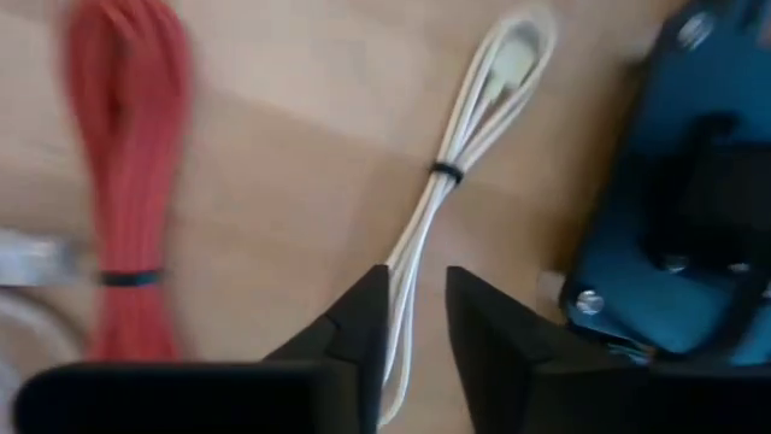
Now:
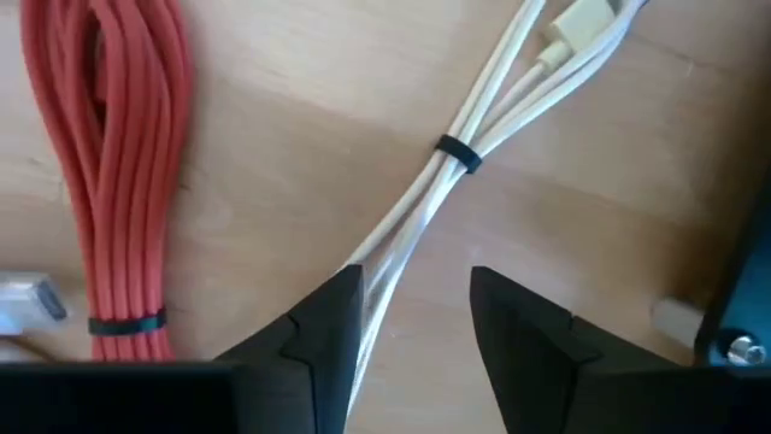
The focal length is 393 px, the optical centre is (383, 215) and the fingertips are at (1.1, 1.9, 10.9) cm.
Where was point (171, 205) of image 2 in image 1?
[171, 189]
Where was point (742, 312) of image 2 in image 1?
[587, 273]
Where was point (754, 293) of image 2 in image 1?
[595, 258]
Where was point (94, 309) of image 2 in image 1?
[107, 265]
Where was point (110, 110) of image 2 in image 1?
[129, 110]
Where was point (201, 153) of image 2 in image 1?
[195, 146]
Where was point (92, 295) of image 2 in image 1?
[105, 255]
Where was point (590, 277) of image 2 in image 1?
[498, 254]
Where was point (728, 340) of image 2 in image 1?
[577, 294]
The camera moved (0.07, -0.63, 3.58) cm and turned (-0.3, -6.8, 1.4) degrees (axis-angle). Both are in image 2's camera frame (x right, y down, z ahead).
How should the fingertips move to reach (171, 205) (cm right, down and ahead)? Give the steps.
In image 1: (171, 189)
Lens distortion: small
Without the rotation = (171, 189) rotated by (0.3, 6.8, -1.4) degrees = (227, 193)
Shift in x = 227 − 171 = 56 px
Pixels from centre = 227 − 383 = -156 px
Depth = (focal length × move right − pixels from centre × move ahead) ÷ shift = (393 × 0.07 − (-156) × 3.58) ÷ 56 = (27.51 − (-558.48)) ÷ 56 = 585.99 ÷ 56 = 10.5 cm
Right of the camera = (x − centre x) × depth ÷ focal length = (171 − 383) × 10.5 ÷ 393 = -5.7 cm
Down from the camera = (y − centre y) × depth ÷ focal length = (205 − 215) × 10.5 ÷ 393 = -0.3 cm
Offset = (right, down, depth) − fingertips = (-5.7, -0.3, 10.5) − (1.1, 1.9, 10.9) = (-6.8, -2.2, -0.4) cm
Between the fingers? no
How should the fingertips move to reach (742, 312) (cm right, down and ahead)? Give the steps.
In image 1: (587, 273)
Lens distortion: small
Without the rotation = (587, 273) rotated by (0.3, 6.8, -1.4) degrees = (652, 269)
Shift in x = 652 − 742 = -90 px
Pixels from centre = 652 − 383 = 269 px
Depth = (focal length × move right − pixels from centre × move ahead) ÷ shift = (393 × 0.07 − 269 × 3.58) ÷ (-90) = (27.51 − 963.02) ÷ (-90) = -935.51 ÷ (-90) = 10.4 cm
Right of the camera = (x − centre x) × depth ÷ focal length = (742 − 383) × 10.4 ÷ 393 = 9.5 cm
Down from the camera = (y − centre y) × depth ÷ focal length = (312 − 215) × 10.4 ÷ 393 = 2.6 cm
Offset = (right, down, depth) − fingertips = (9.5, 2.6, 10.4) − (1.1, 1.9, 10.9) = (8.4, 0.7, -0.5) cm
Between the fingers? no
